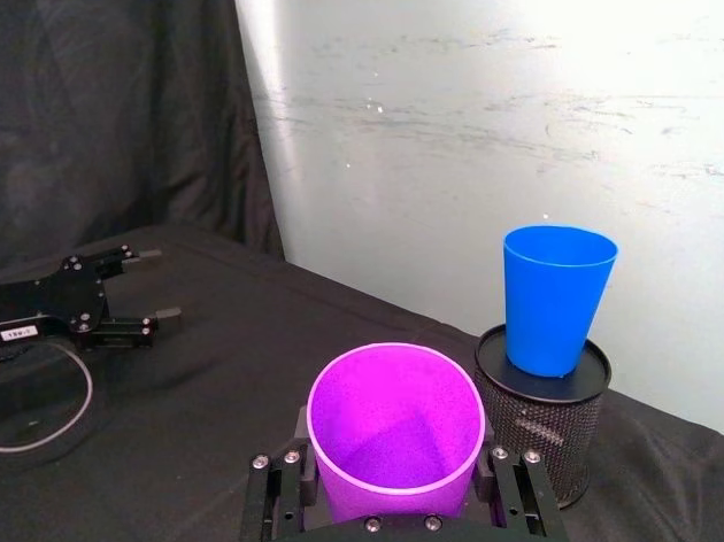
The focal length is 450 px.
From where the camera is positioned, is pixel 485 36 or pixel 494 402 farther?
pixel 485 36

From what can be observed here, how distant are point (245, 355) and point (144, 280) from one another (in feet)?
0.877

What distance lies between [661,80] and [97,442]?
71.0cm

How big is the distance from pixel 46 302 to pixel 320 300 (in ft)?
0.970

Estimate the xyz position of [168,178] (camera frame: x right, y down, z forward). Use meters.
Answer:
(-0.367, -0.176, 0.854)

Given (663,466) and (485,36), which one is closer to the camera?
(663,466)

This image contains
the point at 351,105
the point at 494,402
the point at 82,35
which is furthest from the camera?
the point at 351,105

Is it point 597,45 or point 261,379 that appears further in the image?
point 597,45

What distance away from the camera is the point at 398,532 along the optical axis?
0.338ft

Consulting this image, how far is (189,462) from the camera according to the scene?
35.1 cm

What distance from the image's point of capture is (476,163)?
738 millimetres

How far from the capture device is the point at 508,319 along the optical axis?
11.31 inches

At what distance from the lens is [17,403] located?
41.9 centimetres

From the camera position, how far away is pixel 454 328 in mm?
497

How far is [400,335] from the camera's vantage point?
492 millimetres

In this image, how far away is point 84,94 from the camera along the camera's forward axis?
72.8cm

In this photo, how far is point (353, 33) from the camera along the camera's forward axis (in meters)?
0.804

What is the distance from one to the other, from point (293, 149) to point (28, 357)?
2.244 ft

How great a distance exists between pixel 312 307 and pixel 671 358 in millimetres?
525

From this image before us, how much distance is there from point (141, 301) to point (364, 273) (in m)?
0.522

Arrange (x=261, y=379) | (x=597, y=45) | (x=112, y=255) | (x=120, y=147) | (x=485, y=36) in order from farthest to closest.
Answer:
(x=120, y=147) → (x=485, y=36) → (x=597, y=45) → (x=261, y=379) → (x=112, y=255)

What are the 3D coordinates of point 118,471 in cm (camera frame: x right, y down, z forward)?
(-18.8, 15.6, 34.6)

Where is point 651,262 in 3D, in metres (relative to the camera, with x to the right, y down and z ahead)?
(0.399, -0.012, 0.622)
